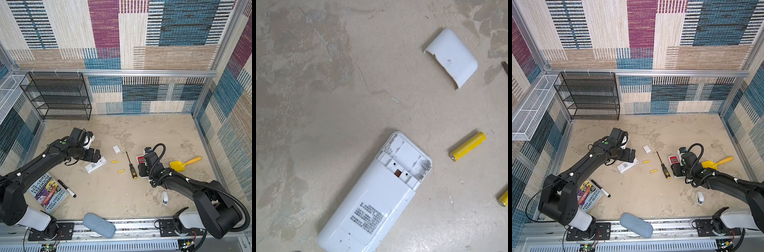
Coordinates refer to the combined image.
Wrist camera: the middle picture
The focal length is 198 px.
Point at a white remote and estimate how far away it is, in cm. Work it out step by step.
Pixel: (374, 201)
Edges: (353, 185), (398, 217)
Apparent size = √((398 - 353)² + (217 - 185)²) = 55 px
Actual size ≈ 5.4 cm
Distance = focal length × actual size / apparent size = 198 × 5.4 / 55 = 19.4 cm
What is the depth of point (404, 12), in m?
0.21
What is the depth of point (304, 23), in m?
0.20
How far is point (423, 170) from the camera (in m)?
0.21
